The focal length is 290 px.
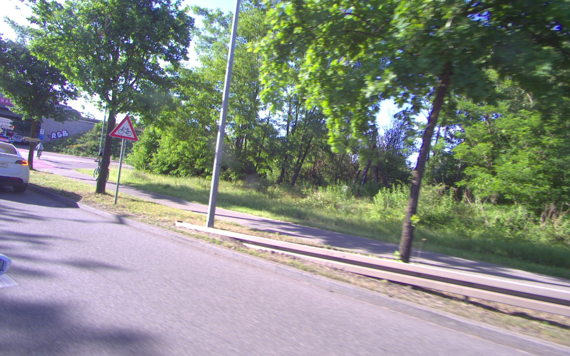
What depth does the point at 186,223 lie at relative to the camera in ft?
26.5

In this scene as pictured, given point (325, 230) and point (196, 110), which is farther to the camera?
point (196, 110)

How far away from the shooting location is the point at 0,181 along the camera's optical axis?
8895mm

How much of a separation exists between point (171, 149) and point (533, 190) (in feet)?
74.1

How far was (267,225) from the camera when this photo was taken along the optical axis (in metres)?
9.41

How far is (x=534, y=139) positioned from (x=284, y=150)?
44.0 feet

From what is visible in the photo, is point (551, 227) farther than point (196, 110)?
No

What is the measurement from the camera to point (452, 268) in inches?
257

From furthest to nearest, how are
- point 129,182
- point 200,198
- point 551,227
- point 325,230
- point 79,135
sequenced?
point 79,135, point 129,182, point 200,198, point 551,227, point 325,230

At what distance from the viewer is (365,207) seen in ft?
48.7

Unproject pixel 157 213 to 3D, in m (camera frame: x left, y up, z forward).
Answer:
(3.88, -0.81, 8.84)

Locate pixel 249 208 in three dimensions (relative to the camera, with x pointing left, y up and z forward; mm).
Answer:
(1629, -955, 12840)

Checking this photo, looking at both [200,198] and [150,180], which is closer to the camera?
[200,198]

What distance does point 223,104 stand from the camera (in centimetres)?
739

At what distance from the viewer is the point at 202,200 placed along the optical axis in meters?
13.5

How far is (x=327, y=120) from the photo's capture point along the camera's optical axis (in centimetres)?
660

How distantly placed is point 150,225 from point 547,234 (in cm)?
1323

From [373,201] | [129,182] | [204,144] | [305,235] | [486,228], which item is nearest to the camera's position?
[305,235]

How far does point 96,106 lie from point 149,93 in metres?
1.89

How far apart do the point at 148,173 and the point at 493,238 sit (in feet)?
79.5

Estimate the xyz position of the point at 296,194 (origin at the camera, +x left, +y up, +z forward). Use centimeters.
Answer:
(-60, -49, 1785)

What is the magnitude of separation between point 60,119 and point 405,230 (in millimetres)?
19598

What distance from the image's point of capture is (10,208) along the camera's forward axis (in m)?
7.54
